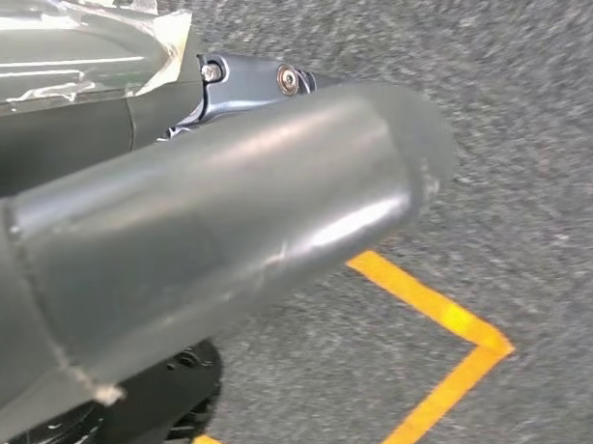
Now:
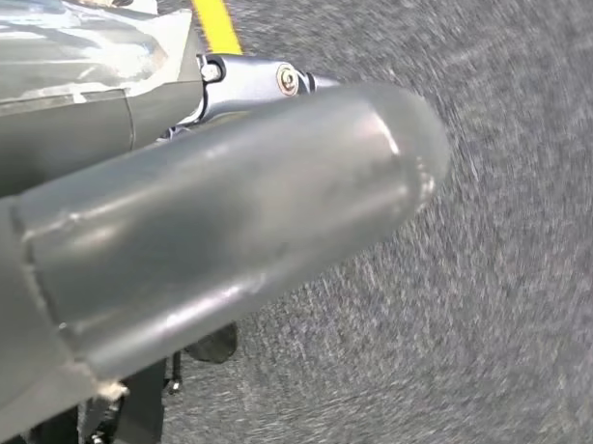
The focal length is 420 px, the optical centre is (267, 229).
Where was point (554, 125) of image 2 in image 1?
out of view
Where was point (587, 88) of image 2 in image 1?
out of view
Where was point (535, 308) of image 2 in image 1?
[568, 150]
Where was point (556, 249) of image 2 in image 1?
[585, 81]
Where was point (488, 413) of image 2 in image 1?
[531, 267]
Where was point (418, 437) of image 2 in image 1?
[465, 304]
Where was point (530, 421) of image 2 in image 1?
[575, 266]
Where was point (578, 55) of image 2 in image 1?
out of view
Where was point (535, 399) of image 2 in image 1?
[577, 243]
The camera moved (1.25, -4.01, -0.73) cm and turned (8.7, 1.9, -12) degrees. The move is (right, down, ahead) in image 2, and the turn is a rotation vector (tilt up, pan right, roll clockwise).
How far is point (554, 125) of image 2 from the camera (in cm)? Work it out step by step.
In image 1: out of view, so can't triangulate
Depth by eye ≈ 44.9 cm
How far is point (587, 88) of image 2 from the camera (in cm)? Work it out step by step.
In image 1: out of view, so can't triangulate
Depth by eye ≈ 43.6 cm
